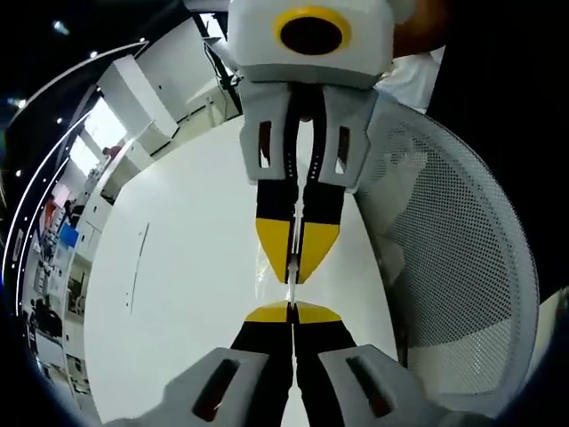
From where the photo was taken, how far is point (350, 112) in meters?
0.100

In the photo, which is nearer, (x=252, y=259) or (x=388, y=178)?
(x=388, y=178)

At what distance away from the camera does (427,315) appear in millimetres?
177

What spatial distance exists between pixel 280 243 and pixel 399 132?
22.4 cm

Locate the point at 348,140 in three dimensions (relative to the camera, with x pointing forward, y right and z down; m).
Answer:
(0.107, 0.036, -0.045)

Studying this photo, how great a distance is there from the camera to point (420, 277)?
20.1 cm

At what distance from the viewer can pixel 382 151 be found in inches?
9.96

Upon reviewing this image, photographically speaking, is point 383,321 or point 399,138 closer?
point 383,321

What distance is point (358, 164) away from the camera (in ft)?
0.363

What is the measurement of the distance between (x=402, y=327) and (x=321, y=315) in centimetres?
23.4

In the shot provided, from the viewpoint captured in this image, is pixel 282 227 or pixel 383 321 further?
pixel 383 321

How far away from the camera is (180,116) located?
147.84 inches

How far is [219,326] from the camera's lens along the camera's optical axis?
255mm

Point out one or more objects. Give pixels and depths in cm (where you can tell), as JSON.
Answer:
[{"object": "mesh chair", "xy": [462, 267]}, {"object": "white table", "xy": [178, 294], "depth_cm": 31.1}]

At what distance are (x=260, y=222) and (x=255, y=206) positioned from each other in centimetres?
24.8

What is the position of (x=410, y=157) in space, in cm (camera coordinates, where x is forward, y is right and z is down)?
(20.8, 16.3, -7.6)

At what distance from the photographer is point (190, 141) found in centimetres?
72.7

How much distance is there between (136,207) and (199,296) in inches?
22.77
